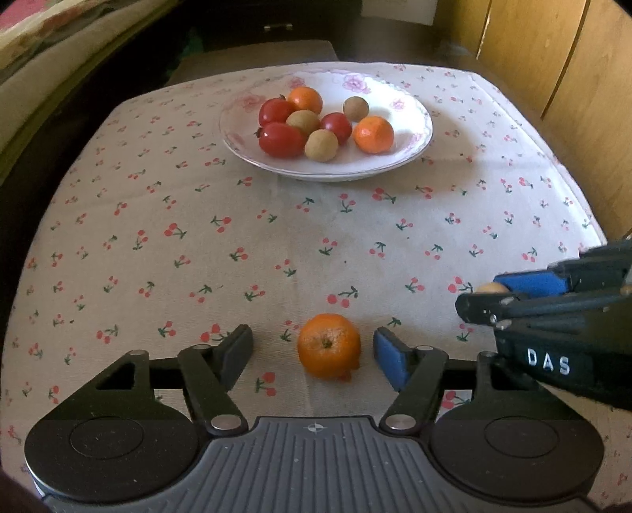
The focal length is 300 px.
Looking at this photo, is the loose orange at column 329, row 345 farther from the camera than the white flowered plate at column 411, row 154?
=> no
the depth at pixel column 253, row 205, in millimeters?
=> 214 mm
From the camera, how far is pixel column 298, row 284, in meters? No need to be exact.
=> 0.18 m
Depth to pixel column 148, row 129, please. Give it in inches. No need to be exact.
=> 11 in
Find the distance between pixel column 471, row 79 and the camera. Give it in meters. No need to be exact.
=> 0.34 m
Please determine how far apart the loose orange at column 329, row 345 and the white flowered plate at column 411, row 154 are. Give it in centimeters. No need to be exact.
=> 15 cm
